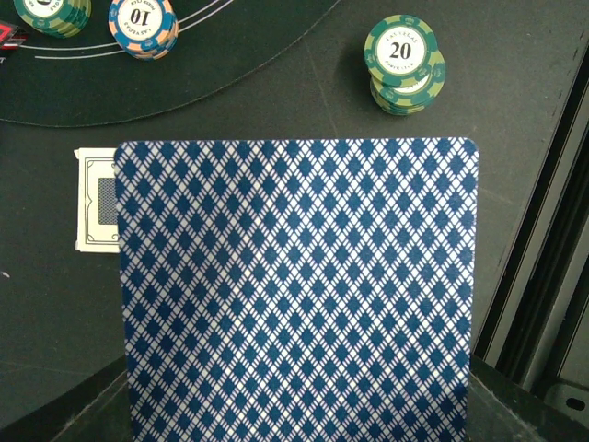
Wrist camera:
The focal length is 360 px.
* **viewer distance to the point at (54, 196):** 242mm
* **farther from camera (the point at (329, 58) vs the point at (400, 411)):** the point at (329, 58)
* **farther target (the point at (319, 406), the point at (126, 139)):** the point at (126, 139)
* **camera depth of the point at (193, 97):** 232mm
